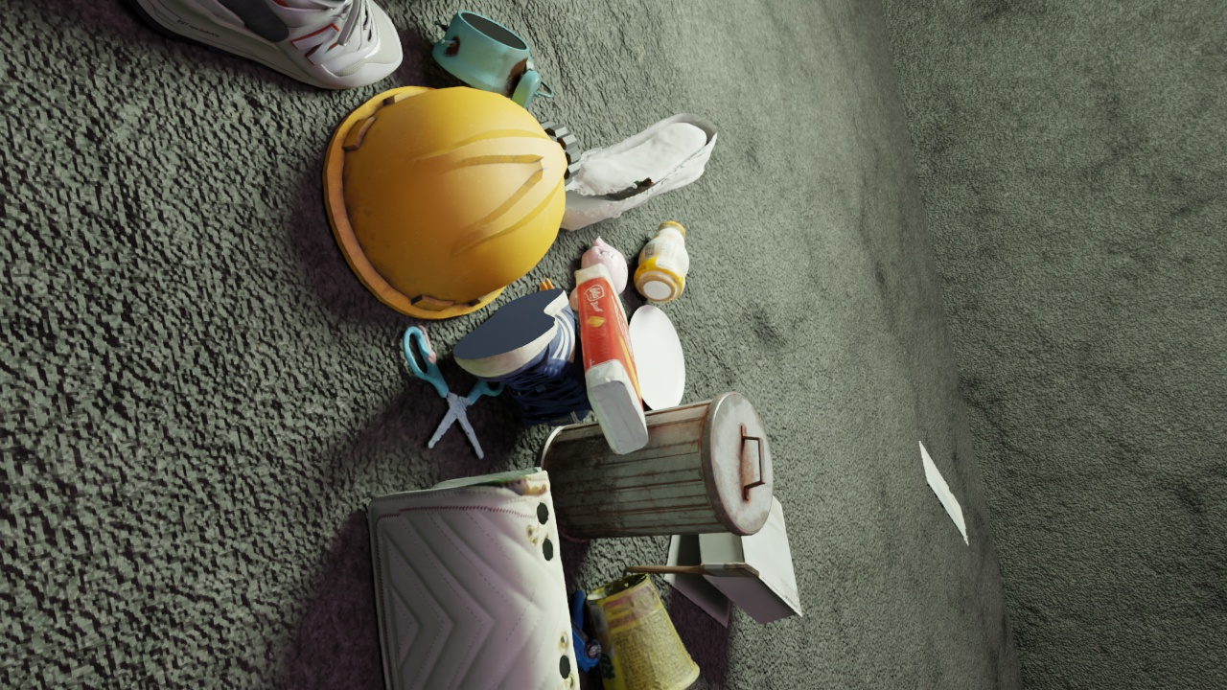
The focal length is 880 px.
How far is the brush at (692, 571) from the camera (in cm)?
92.0
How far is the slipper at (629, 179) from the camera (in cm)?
99.5
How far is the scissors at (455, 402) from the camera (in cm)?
77.6
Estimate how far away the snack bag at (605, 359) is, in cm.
82.7
